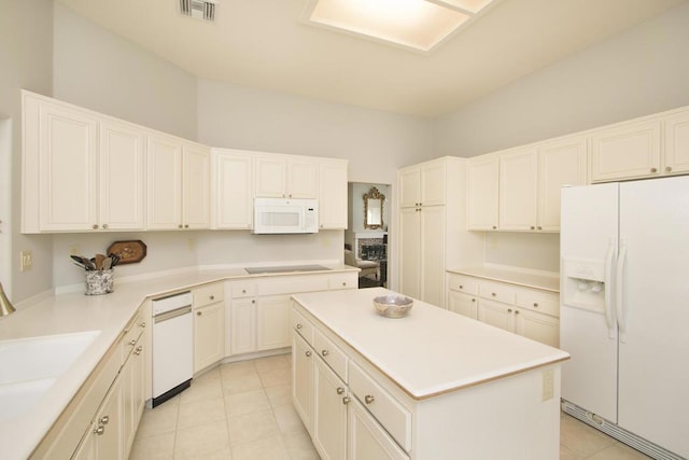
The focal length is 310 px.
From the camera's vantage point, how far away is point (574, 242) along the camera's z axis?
91.6 inches

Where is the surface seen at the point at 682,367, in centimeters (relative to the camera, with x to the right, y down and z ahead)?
(198, 81, 183)

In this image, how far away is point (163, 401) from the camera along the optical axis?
2.54 metres

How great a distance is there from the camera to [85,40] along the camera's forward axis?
99.7 inches

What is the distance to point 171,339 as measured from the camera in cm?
258

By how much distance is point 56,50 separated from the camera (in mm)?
2367

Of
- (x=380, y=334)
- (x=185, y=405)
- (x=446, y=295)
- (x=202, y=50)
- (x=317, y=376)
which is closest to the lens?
(x=380, y=334)

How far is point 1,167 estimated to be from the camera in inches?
72.0

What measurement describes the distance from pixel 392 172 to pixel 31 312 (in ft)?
13.3

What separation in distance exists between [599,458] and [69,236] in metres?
4.01

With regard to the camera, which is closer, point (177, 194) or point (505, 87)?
point (177, 194)

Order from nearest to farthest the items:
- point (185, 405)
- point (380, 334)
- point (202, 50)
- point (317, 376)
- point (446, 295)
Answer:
point (380, 334) → point (317, 376) → point (185, 405) → point (202, 50) → point (446, 295)

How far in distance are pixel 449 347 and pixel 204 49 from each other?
10.9 ft

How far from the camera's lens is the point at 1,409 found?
1.12 m

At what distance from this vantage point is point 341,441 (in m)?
1.50

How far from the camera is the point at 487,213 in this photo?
3.61m

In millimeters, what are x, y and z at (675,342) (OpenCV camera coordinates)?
(1973, 667, 1857)

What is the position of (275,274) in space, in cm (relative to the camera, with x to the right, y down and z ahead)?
(-76, 48, 339)

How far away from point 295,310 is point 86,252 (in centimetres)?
180

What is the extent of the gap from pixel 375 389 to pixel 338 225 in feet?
9.32

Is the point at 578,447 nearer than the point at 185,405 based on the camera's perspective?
Yes

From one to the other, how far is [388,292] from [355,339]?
0.95 metres
